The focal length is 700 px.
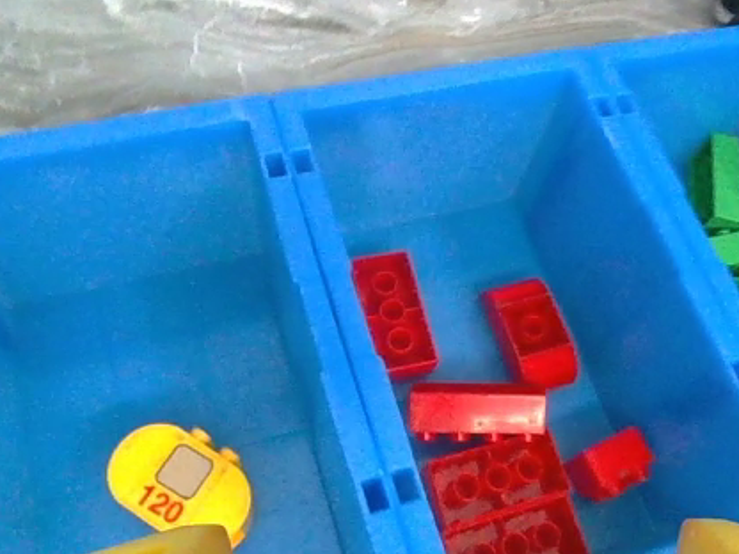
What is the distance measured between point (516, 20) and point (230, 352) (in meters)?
0.313

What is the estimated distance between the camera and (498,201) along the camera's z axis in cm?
41.4

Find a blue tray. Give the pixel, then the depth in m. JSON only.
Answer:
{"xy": [329, 343], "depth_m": 0.255}

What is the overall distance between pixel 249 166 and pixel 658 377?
8.32 inches

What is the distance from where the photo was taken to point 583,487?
334mm

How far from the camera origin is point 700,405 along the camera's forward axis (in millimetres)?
287

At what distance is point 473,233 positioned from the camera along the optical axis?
40.4 cm

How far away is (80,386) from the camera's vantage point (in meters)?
0.349

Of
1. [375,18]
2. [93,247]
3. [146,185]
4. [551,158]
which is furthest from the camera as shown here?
[375,18]

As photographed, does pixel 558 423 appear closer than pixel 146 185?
No

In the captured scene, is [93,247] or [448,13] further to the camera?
[448,13]

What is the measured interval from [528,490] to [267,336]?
0.153 meters

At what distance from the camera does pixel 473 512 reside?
324mm

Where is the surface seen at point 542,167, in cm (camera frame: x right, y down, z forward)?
(9.5, -5.9, 37.5)

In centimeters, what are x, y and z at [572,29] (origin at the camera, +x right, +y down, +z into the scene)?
(14.7, -17.9, 49.7)

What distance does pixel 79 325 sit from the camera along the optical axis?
14.17 inches

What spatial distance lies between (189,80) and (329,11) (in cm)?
10.9

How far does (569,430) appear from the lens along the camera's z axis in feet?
1.176
